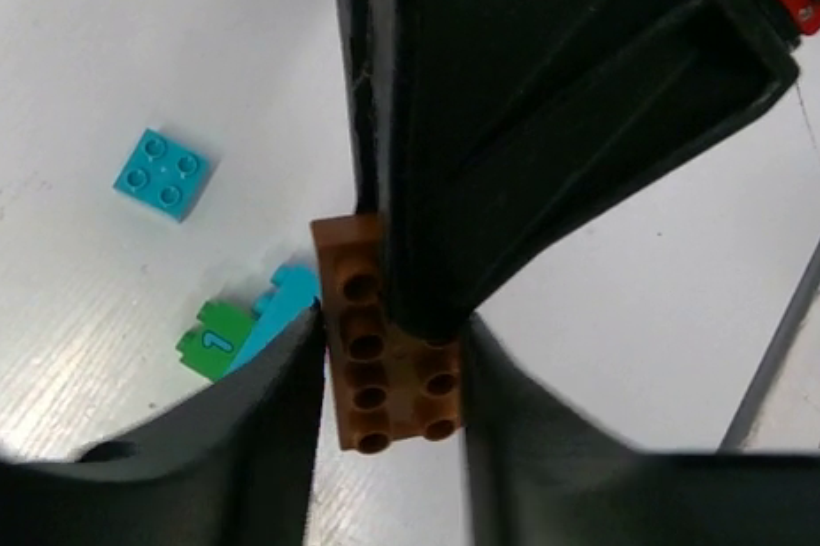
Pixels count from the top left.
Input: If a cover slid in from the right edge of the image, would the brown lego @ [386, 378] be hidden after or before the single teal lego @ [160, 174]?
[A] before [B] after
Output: [A] before
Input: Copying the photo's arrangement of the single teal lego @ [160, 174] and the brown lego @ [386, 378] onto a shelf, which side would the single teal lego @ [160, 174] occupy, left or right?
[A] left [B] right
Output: [A] left
